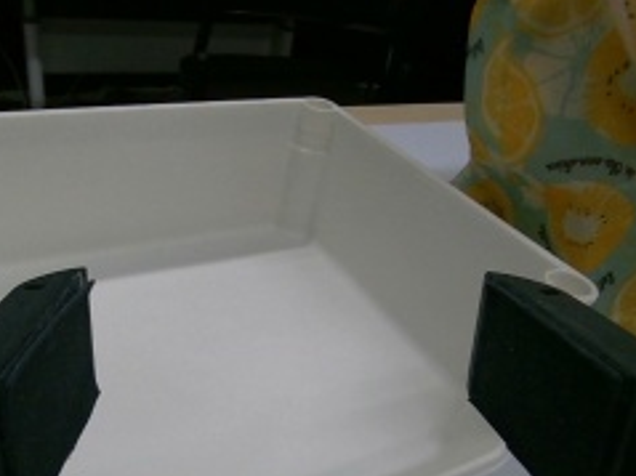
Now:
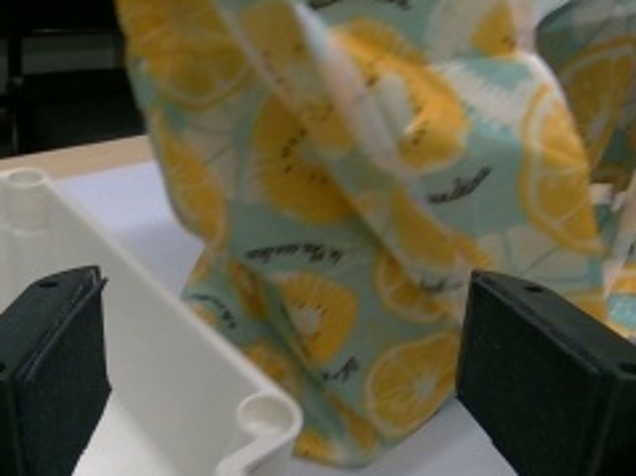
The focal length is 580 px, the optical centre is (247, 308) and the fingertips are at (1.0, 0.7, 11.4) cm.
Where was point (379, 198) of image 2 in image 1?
out of view
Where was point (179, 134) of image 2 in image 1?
[522, 57]
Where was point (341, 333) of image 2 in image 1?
[610, 246]
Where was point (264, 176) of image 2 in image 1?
[589, 97]
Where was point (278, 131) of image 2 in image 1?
[609, 61]
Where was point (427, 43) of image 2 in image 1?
out of view
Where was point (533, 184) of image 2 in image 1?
out of view
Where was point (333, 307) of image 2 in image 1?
[614, 219]
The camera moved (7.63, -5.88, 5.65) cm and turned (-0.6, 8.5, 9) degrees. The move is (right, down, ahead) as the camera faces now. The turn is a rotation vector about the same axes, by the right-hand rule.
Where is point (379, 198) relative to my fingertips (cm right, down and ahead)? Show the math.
Match in image 1: out of view, so can't triangulate
Estimated depth ~ 16.0 cm
Right of the camera = (x - centre x) * depth / focal length = (379 - 247) * 16.0 / 580 = 3.6 cm
Down from the camera = (y - centre y) * depth / focal length = (198 - 308) * 16.0 / 580 = -3.0 cm
Offset = (right, down, depth) - fingertips = (3.6, -3.0, 16.0) - (1.0, 0.7, 11.4) = (2.6, -3.7, 4.6) cm
Between the fingers? no
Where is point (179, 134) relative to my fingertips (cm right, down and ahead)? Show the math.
Match in image 1: (522, 57)
Lens distortion: small
Corrected for the turn = (522, 57) rotated by (0.6, -8.5, -9) degrees = (384, 31)
Disparity in x = 384 - 179 = 205 px
Pixels from centre = 384 - 247 = 137 px
Depth = (focal length * move right - pixels from centre * move ahead) / disparity = (580 * 7.63 - 137 * 5.65) / 205 = (4425.4 - 774.05) / 205 = 3651.35 / 205 = 17.8 cm
Right of the camera = (x - centre x) * depth / focal length = (179 - 247) * 17.8 / 580 = -2.1 cm
Down from the camera = (y - centre y) * depth / focal length = (134 - 308) * 17.8 / 580 = -5.3 cm
Offset = (right, down, depth) - fingertips = (-2.1, -5.3, 17.8) - (1.0, 0.7, 11.4) = (-3.1, -6.0, 6.4) cm
Between the fingers? no
